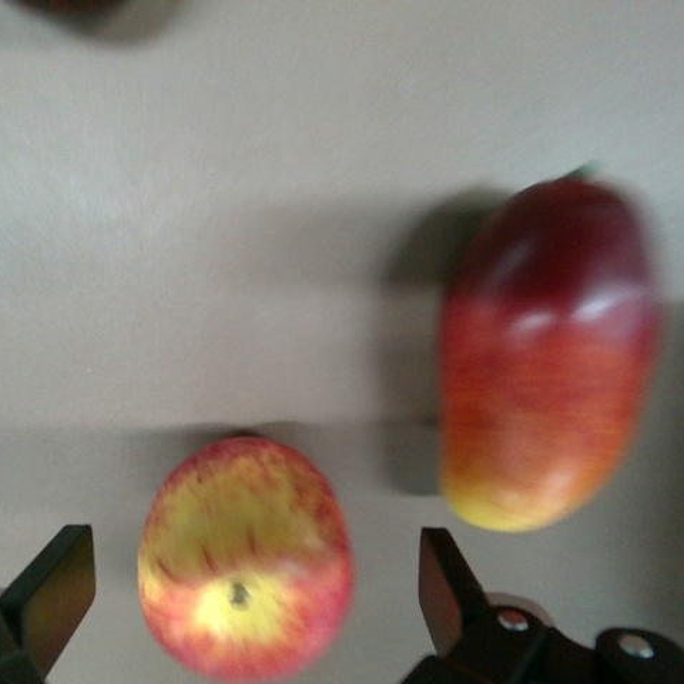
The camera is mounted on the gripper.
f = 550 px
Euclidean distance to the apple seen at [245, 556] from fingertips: 0.6 cm
